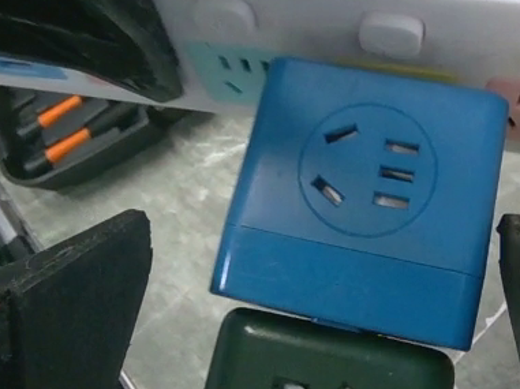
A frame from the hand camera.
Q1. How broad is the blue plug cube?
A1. 2.2 inches

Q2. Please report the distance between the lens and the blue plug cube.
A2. 5.0 inches

